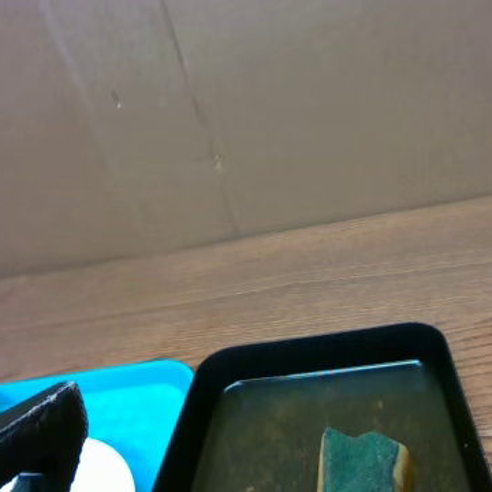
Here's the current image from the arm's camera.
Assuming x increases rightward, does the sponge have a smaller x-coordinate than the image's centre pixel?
no
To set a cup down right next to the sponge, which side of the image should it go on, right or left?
right
